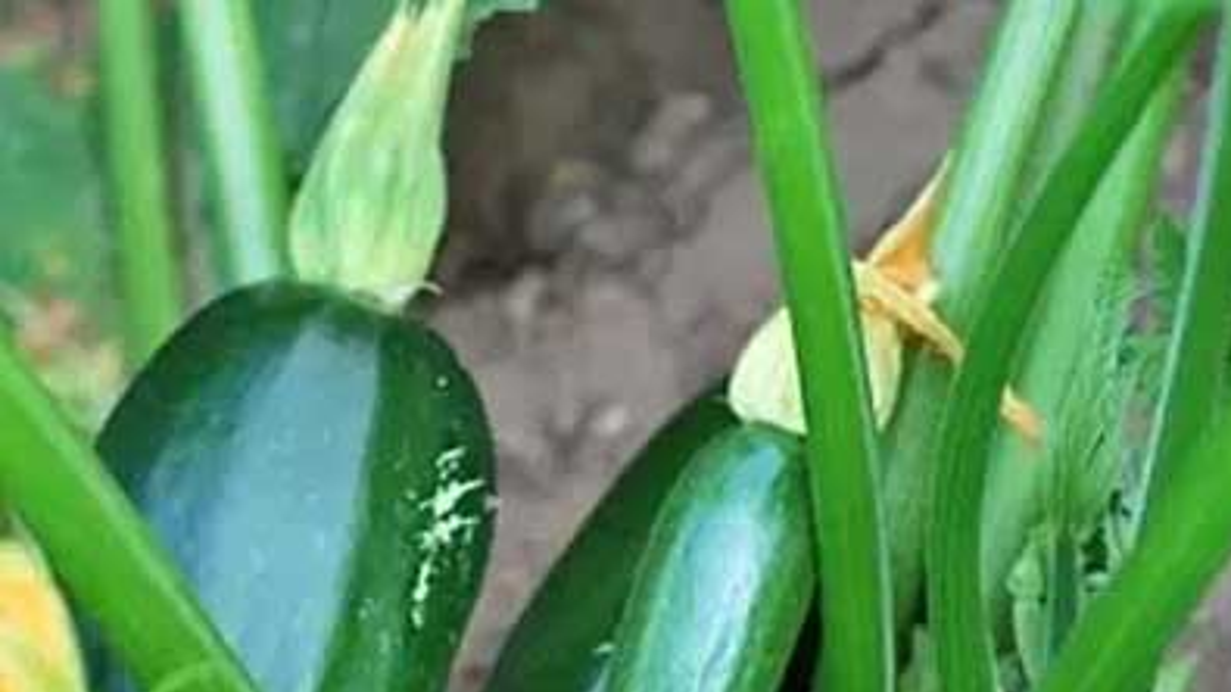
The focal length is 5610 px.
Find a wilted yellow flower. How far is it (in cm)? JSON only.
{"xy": [880, 331], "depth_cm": 120.6}
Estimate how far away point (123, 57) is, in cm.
126.0
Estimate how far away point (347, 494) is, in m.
1.190
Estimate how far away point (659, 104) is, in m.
1.460
